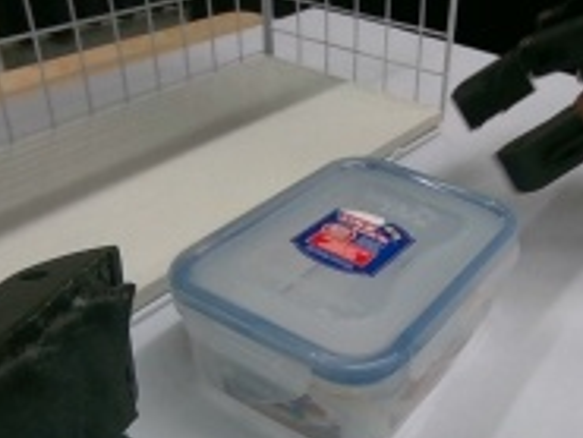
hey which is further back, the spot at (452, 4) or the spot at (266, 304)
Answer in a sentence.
The spot at (452, 4) is deeper.
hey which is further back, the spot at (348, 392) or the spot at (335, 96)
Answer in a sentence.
The spot at (335, 96) is deeper.
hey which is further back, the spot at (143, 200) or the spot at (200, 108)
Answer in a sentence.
The spot at (200, 108) is deeper.
